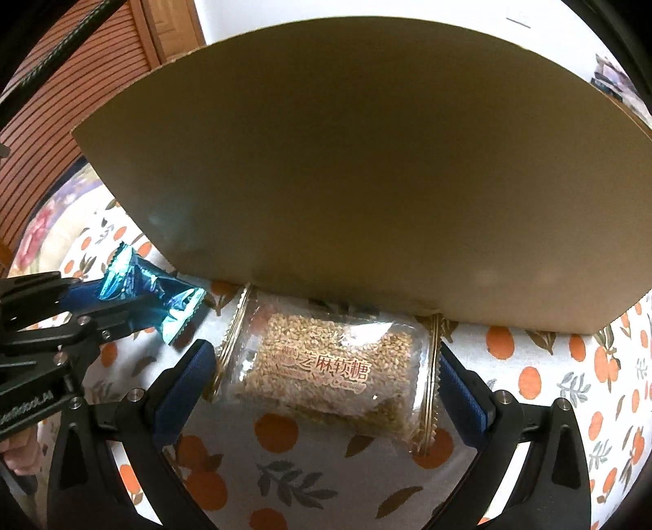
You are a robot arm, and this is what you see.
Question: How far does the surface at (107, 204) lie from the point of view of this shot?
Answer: The surface at (107, 204) sits about 24.6 cm away.

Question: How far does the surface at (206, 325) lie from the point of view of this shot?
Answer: The surface at (206, 325) sits about 13.6 cm away.

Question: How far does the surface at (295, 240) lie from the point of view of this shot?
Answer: The surface at (295, 240) sits about 8.7 cm away.

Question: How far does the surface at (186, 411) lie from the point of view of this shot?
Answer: The surface at (186, 411) sits about 7.6 cm away.

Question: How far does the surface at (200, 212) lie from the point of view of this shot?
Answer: The surface at (200, 212) sits about 8.7 cm away.

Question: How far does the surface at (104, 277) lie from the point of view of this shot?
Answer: The surface at (104, 277) sits about 10.5 cm away.

